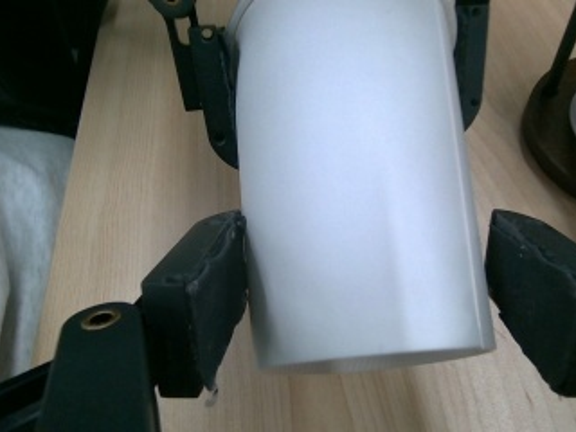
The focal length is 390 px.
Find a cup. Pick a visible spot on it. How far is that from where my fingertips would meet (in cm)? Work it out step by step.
Where the fingertips would meet: at (364, 238), depth: about 11.2 cm
Cup: at (350, 135), depth: about 7.8 cm
Ahead = object depth - fingertip depth = 7.8 - 11.2 = -3.4 cm
Right of the fingertips: about -0.6 cm
Down from the fingertips: about -2.2 cm
Distance = sqrt(ahead^2 + right^2 + down^2) = sqrt((-3.4)^2 + (-0.6)^2 + (-2.2)^2) = 4.1 cm
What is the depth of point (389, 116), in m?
0.08
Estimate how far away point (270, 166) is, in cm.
8.2
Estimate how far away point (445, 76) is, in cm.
8.6
